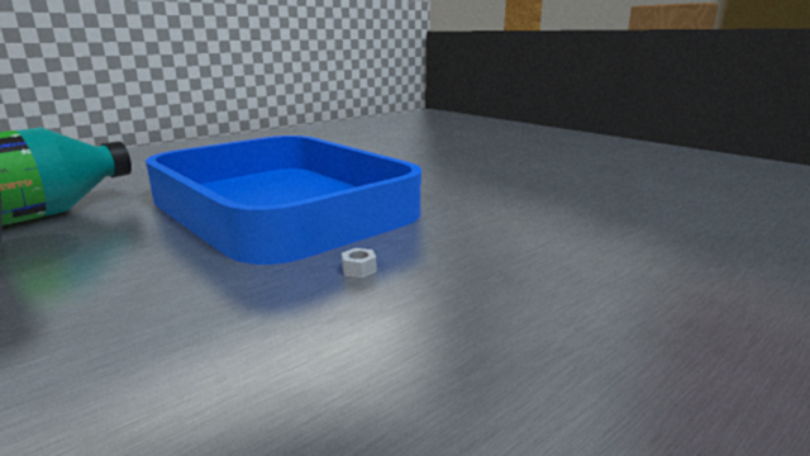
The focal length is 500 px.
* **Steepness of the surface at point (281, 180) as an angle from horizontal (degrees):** 0°
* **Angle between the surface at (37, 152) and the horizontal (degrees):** 52°
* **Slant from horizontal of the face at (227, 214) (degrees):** 90°
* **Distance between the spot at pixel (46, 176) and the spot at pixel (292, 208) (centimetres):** 21 cm
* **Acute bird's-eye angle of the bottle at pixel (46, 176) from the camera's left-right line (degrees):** 50°
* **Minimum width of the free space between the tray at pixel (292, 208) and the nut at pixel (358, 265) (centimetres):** 3 cm
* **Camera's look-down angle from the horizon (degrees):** 21°
